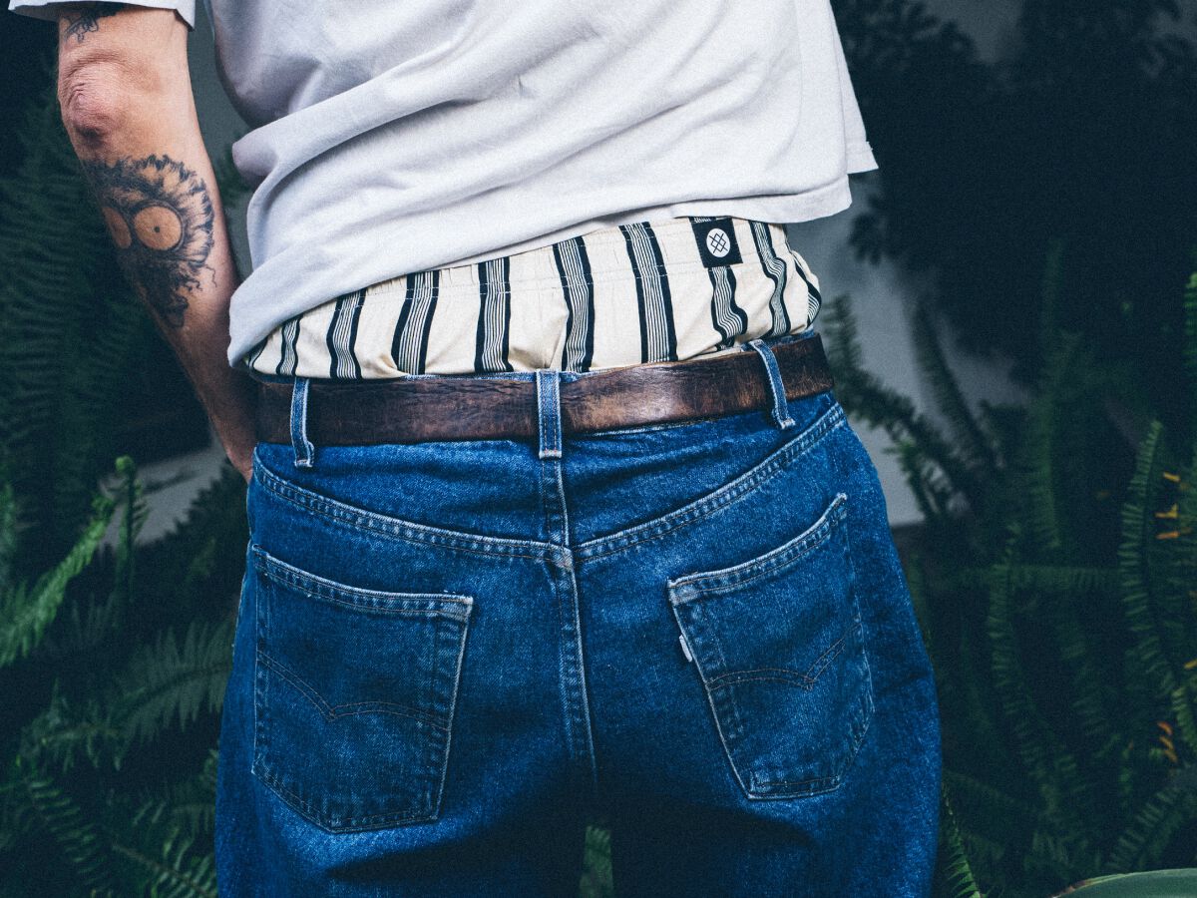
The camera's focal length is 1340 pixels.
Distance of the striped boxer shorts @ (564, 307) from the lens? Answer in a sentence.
The estimated depth of the striped boxer shorts @ (564, 307) from the camera is 812 millimeters.
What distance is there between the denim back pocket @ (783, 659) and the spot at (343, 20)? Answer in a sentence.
The distance from the denim back pocket @ (783, 659) to the spot at (343, 20) is 477 millimeters.
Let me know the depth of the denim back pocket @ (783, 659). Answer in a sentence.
The distance between the lens and the denim back pocket @ (783, 659) is 838 millimeters.
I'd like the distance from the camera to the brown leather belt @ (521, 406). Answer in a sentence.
Looking through the camera, the brown leather belt @ (521, 406) is about 793 millimeters away.
